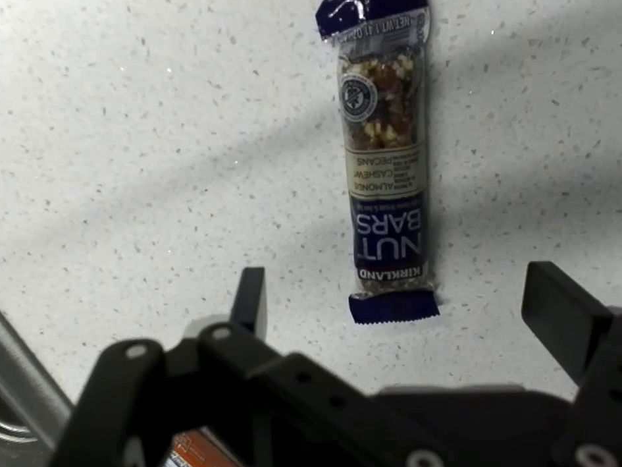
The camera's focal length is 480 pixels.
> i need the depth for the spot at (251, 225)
25.0 cm
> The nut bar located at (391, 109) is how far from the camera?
20.3 cm
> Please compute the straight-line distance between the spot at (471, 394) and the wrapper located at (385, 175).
13.2 cm
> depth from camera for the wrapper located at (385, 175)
21.6 cm
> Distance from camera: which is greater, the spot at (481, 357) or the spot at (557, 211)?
the spot at (481, 357)
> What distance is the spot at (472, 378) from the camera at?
27.9 cm
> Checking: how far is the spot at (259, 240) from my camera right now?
25.4 cm
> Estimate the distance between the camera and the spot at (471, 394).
9.7 cm
